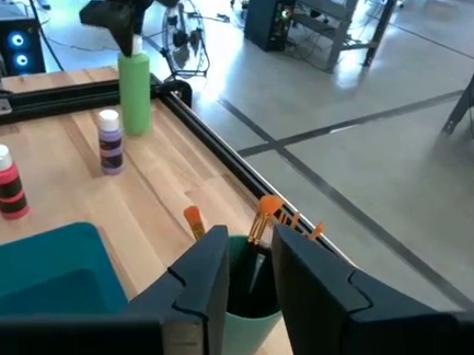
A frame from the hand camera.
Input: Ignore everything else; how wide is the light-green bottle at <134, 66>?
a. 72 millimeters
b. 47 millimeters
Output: b
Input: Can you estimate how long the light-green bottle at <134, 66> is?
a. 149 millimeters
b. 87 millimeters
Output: a
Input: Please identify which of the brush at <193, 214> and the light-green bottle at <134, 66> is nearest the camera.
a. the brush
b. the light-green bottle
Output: a
